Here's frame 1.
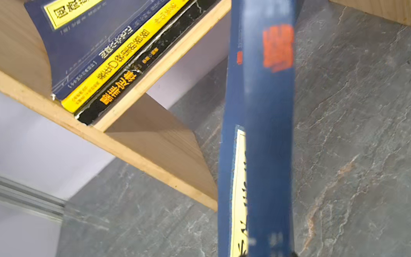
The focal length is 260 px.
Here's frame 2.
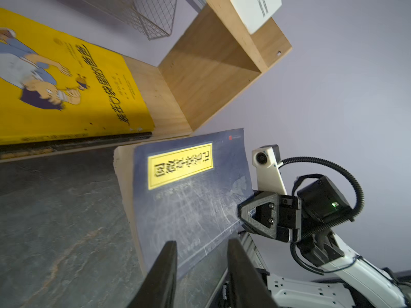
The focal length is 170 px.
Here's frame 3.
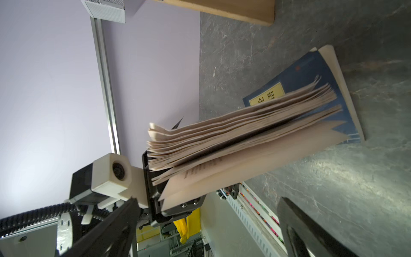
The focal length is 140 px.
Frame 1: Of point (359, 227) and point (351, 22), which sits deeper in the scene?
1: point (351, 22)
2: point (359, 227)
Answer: 1
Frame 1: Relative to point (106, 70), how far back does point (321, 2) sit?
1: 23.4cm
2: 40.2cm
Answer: 1
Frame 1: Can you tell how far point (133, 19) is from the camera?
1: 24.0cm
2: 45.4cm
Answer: 1
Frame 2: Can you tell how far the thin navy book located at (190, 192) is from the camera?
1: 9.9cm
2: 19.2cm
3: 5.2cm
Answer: 2
